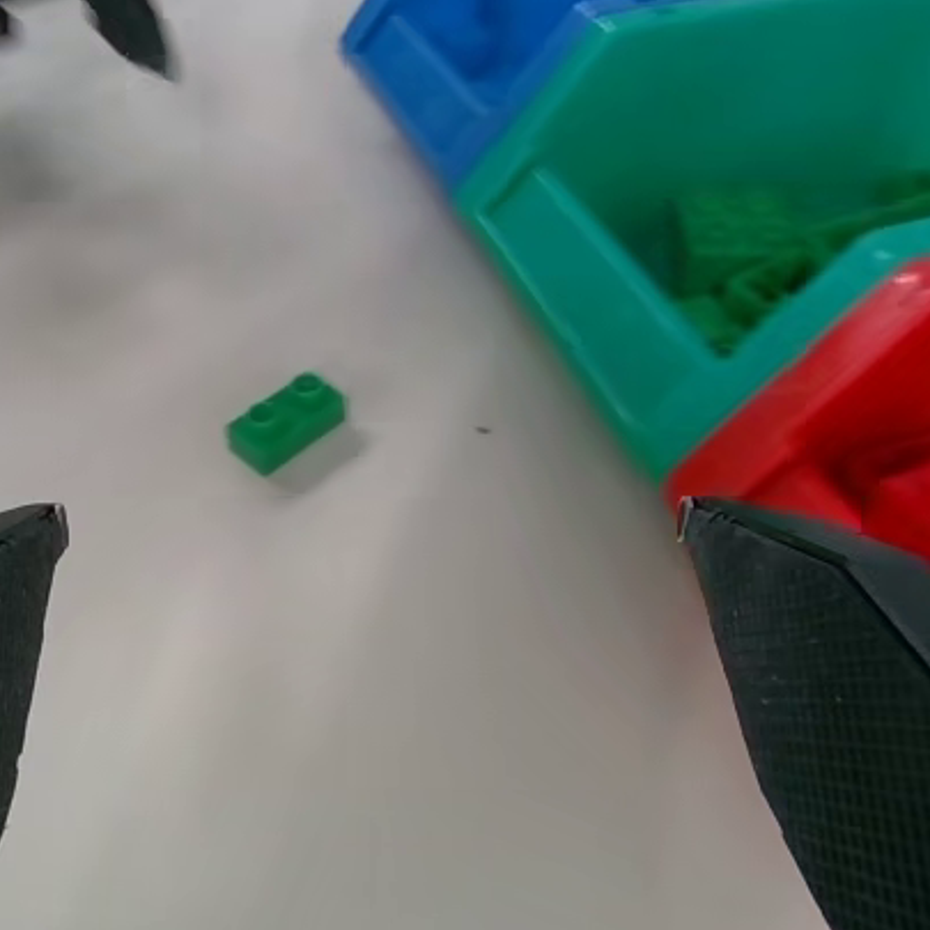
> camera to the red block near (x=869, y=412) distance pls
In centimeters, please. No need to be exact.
17 cm, roughly.
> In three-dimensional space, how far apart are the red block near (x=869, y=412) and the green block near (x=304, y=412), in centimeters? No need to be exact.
They're about 13 cm apart.
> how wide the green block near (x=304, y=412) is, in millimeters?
Close to 17 mm.
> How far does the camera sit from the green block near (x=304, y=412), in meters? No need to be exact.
I'd estimate 0.25 m.
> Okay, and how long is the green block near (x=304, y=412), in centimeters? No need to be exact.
around 3 cm
